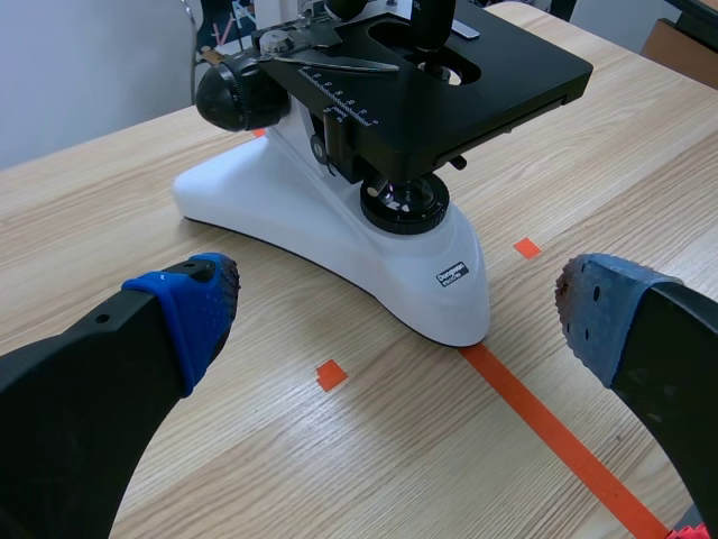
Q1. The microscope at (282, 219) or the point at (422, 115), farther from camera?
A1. That's the microscope at (282, 219).

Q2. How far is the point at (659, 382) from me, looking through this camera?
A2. The camera is 8.5 centimetres from the point at (659, 382).

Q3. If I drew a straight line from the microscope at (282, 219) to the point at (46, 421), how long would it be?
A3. About 29.8 centimetres, straight-line.

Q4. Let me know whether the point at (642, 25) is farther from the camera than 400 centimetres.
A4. No

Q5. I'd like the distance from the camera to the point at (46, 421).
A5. About 6.4 centimetres.

